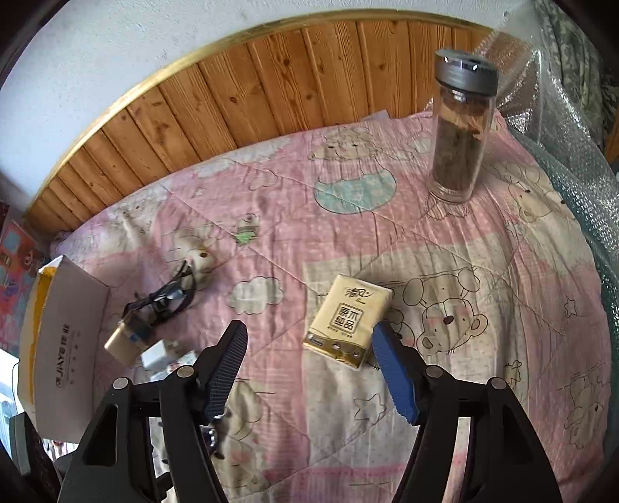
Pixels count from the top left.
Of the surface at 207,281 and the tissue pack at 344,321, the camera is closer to the tissue pack at 344,321.
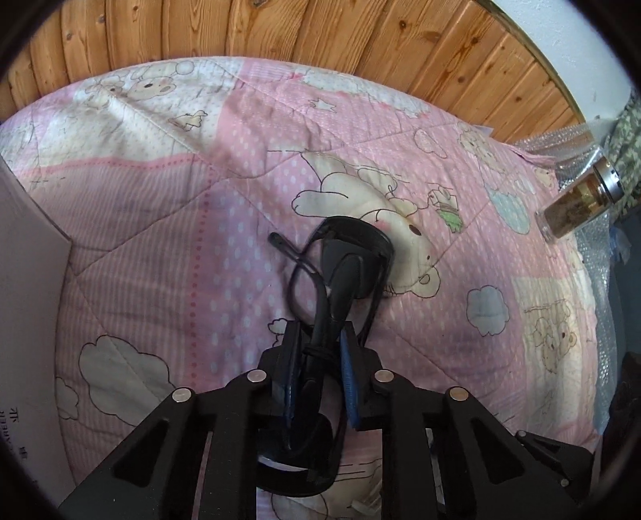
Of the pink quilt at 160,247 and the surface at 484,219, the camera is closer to the pink quilt at 160,247.
